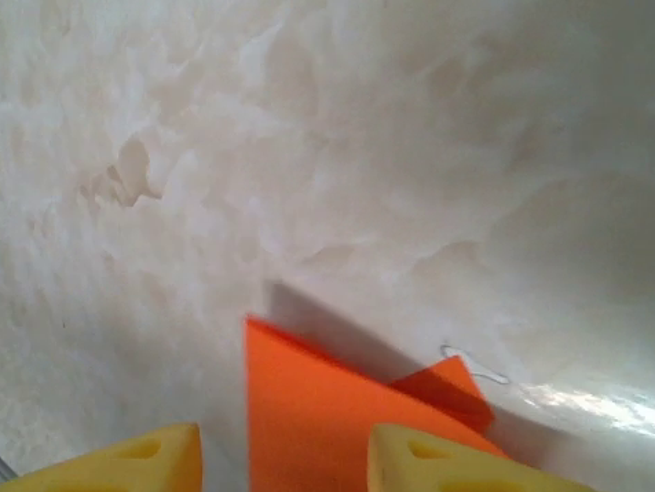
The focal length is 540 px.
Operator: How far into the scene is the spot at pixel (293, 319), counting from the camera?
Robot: Its depth is about 17.5 cm.
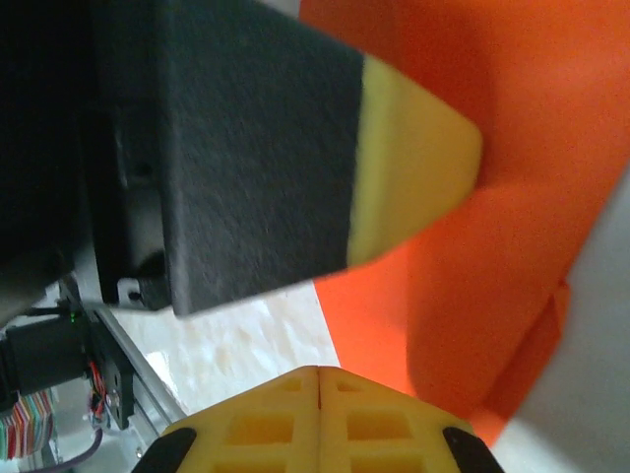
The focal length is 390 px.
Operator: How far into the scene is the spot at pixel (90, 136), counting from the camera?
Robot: Its depth is about 6.7 cm.
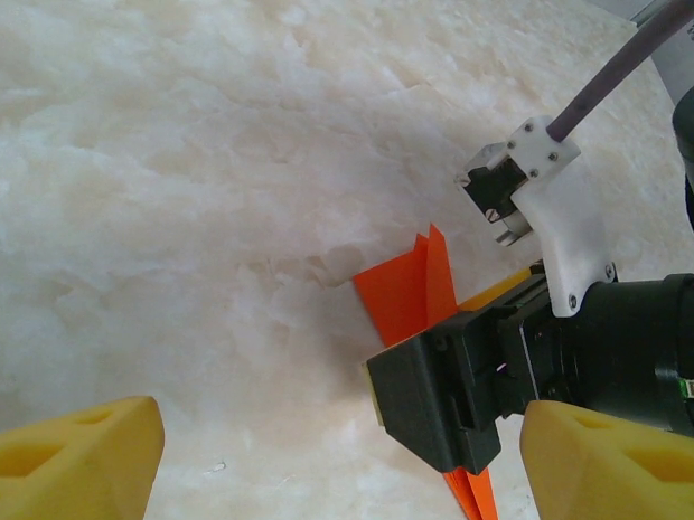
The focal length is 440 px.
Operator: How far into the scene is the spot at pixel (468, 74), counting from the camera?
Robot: Its depth is about 41.9 cm.
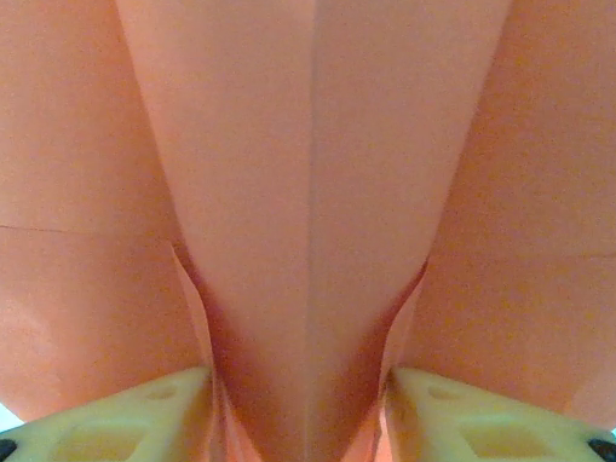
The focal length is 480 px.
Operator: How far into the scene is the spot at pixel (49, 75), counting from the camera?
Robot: Its depth is about 6.6 cm.
